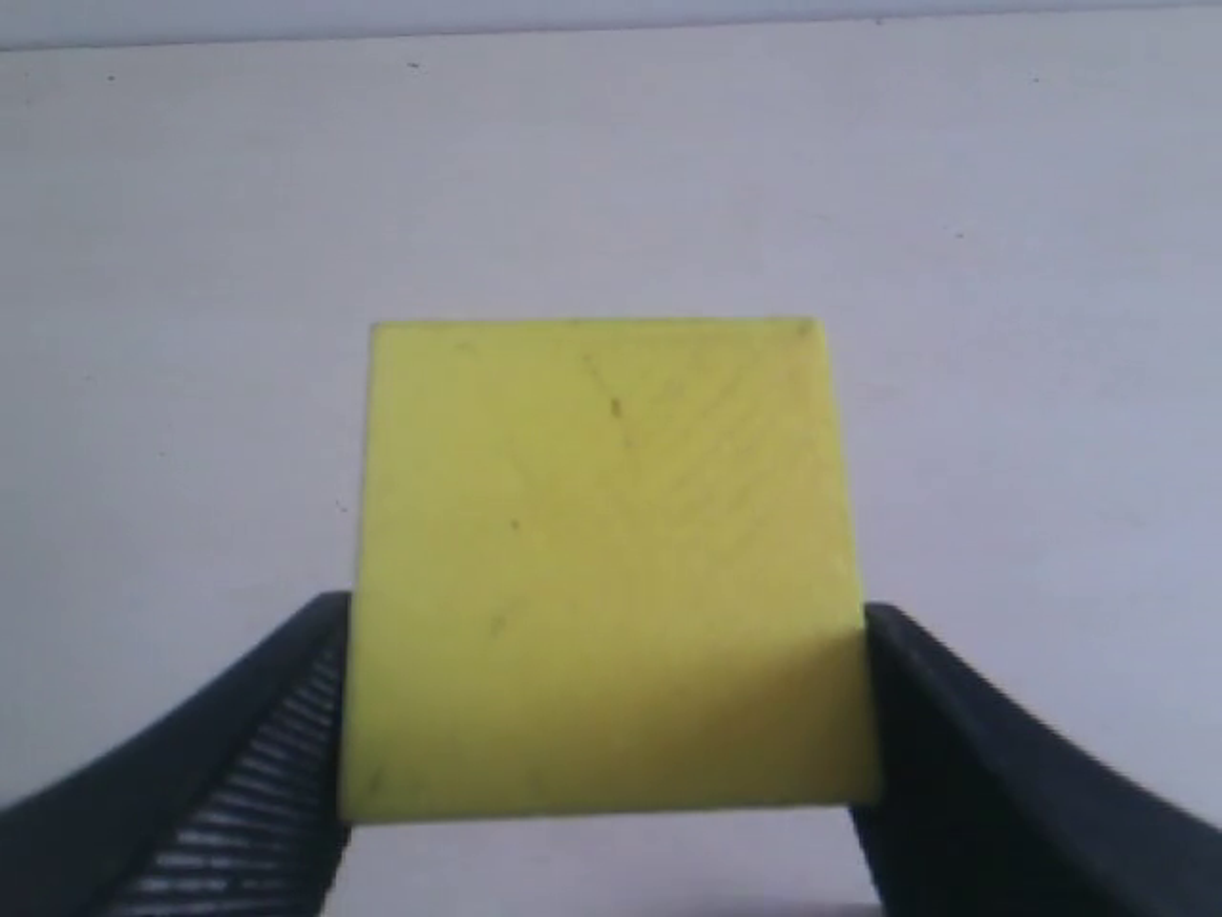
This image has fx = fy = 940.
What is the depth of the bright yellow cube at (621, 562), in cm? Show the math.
Real size ~ 5.3 cm
Edge pixels: (360, 573), (852, 554)
Size in pixels = sqrt((852 - 360)**2 + (573 - 554)**2) = 492 px
Distance from the camera = focal length * real size / size in pixels = 940 * 5.3 / 492 = 10.1 cm
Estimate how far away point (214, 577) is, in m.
0.308
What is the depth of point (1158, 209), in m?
0.345
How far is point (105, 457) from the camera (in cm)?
31.8
